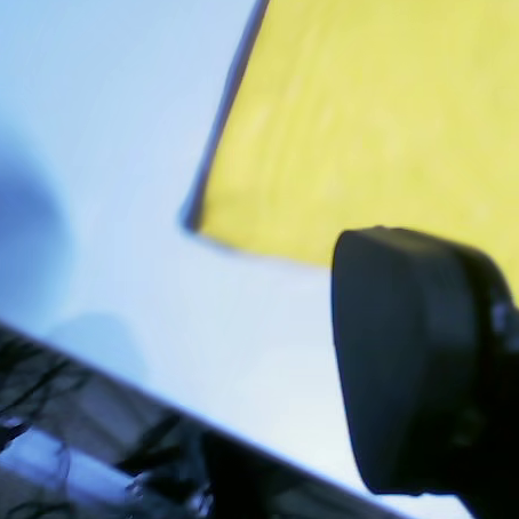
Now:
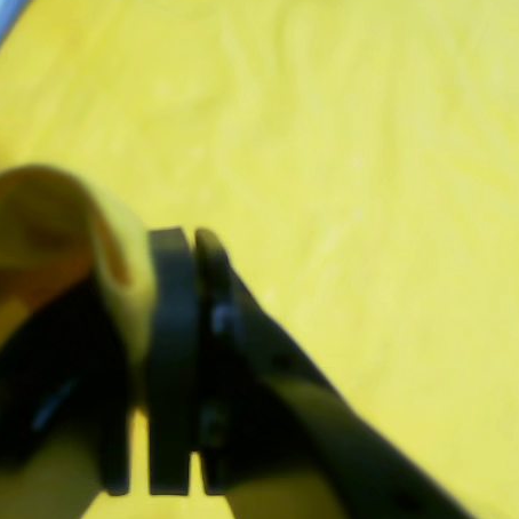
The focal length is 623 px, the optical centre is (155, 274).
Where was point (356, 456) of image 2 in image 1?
on the gripper
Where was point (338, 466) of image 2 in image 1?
on the gripper
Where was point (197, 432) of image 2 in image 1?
on the gripper
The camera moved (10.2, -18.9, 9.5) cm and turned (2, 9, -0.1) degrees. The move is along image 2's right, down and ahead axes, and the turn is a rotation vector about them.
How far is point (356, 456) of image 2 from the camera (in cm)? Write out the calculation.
Match in image 1: it moves with the camera, so can't triangulate
Estimated depth ≈ 6.6 cm
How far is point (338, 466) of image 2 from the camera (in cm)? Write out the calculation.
Match in image 1: it moves with the camera, so can't triangulate
Estimated depth ≈ 6.5 cm
